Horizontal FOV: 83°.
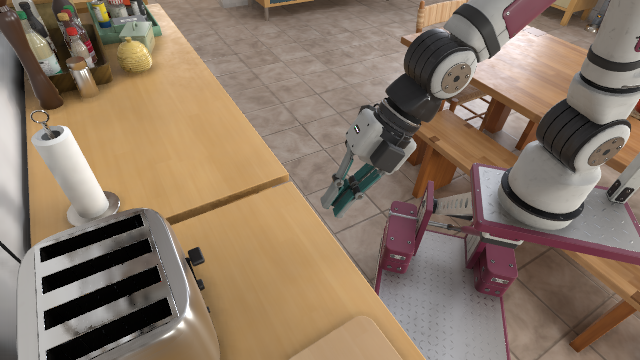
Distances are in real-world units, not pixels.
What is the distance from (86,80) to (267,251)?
95.0 cm

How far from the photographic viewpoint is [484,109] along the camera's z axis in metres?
3.05

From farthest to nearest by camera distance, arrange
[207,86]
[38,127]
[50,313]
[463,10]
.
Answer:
[207,86] > [38,127] > [50,313] > [463,10]

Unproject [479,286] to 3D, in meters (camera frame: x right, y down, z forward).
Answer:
(0.671, 0.448, 1.518)

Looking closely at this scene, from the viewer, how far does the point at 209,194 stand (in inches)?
38.72

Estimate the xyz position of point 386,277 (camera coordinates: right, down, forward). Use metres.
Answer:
(0.290, 0.425, 1.573)

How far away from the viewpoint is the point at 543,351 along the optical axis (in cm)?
161.0

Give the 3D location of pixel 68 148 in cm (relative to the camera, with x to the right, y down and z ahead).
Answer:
(-53.8, -6.7, 77.2)

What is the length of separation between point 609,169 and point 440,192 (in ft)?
4.28

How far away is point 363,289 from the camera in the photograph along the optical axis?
0.80m

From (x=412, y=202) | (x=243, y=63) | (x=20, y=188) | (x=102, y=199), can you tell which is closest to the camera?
(x=102, y=199)

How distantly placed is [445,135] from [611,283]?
98.3 cm

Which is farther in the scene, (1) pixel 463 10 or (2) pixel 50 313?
(2) pixel 50 313

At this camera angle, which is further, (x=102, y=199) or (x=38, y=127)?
(x=38, y=127)

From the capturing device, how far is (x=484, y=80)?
5.966 feet

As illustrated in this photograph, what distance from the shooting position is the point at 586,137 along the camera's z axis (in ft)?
2.05

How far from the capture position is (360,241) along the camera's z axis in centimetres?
200.2

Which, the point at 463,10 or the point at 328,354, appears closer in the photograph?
the point at 463,10

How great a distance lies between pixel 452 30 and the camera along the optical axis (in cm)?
43.8

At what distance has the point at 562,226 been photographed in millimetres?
763

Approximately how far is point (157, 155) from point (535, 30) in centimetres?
243.4

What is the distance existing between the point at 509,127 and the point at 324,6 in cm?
296.0

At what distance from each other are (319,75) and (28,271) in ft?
9.96
